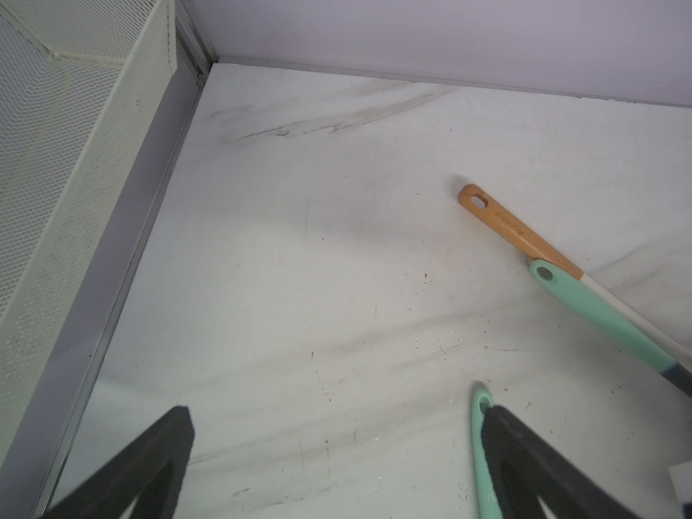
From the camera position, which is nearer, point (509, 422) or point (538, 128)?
point (509, 422)

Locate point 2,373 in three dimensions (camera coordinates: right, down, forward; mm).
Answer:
(-140, 43, 119)

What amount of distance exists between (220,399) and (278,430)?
60mm

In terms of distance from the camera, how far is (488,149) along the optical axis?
32.1 cm

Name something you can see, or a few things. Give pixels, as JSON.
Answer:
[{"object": "cream skimmer", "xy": [480, 407]}]

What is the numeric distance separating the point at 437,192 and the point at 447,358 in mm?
155

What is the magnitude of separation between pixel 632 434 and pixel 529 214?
189mm

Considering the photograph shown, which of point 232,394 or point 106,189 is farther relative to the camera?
point 232,394

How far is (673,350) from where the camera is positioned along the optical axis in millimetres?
258

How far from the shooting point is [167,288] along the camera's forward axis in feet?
0.99

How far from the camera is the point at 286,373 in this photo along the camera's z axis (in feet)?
0.90

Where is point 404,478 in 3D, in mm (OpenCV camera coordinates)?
(48, 168, 246)

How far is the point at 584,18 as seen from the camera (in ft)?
0.93

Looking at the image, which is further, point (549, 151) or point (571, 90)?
point (571, 90)

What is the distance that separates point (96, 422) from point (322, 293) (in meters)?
0.24

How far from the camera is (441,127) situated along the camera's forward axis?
33.2 cm

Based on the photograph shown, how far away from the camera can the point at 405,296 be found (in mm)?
285

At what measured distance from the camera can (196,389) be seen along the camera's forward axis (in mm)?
275
